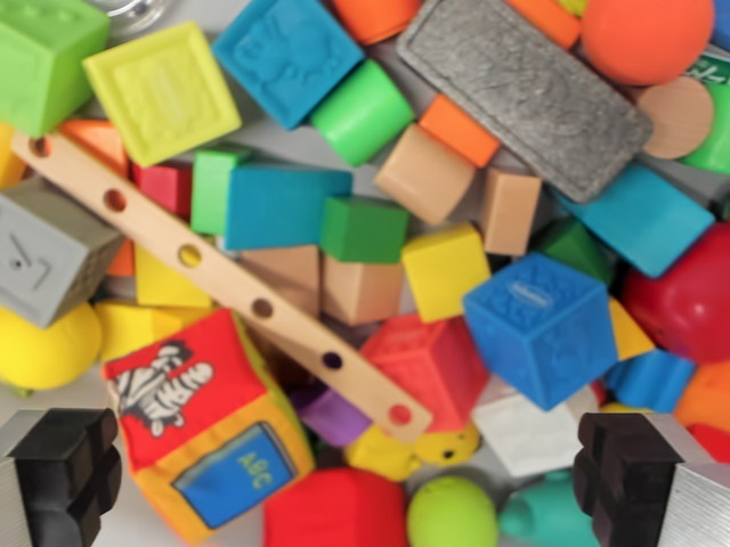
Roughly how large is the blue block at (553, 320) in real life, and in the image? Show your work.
True span ≈ 8.3 cm
Endpoints: (487, 365), (605, 286)
Span in the image = √((605 - 487)² + (365 - 286)²) = 142 px
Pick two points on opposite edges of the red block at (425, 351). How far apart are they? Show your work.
True span ≈ 7.5 cm
Endpoints: (396, 317), (473, 407)
Span in the image = √((473 - 396)² + (407 - 317)²) = 118 px
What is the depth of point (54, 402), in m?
0.38
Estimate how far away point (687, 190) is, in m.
0.36
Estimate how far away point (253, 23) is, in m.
0.29
